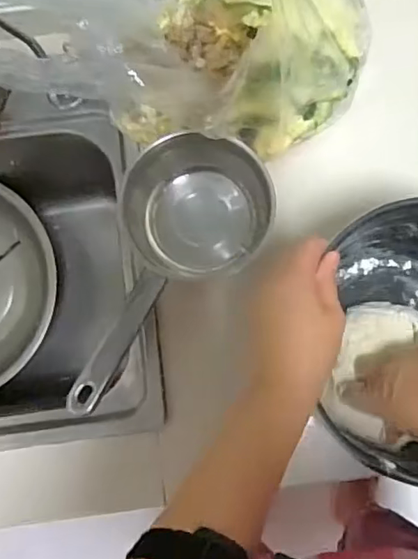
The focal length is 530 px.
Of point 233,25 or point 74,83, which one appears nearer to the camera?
point 74,83

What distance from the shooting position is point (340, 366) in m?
0.52

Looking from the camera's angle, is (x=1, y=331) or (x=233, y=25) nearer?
(x=233, y=25)

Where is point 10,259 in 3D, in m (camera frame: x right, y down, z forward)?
(-0.285, -0.028, 0.791)

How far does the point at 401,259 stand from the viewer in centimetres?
57.5

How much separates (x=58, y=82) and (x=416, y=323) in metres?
0.39

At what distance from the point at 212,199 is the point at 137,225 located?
3.45 inches

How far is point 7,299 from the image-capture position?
799mm

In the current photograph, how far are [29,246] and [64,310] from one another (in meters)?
0.11

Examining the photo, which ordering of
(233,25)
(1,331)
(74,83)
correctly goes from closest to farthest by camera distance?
(74,83) < (233,25) < (1,331)

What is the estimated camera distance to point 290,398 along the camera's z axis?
1.203 feet

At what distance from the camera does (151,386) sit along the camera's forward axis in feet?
1.89

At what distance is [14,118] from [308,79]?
12.83 inches

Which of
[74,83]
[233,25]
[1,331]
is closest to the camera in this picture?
[74,83]

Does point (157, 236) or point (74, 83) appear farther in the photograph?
point (157, 236)

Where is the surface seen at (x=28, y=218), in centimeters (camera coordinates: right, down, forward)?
(-24.3, -8.3, 74.0)

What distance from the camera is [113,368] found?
1.695 feet

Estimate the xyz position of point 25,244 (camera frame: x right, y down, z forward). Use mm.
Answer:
(-259, -50, 774)

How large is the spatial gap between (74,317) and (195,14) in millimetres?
485

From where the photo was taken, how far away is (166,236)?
59.4 cm

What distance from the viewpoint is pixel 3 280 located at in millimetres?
794

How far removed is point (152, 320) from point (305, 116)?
278 millimetres

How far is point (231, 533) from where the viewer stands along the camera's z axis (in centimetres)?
31.7
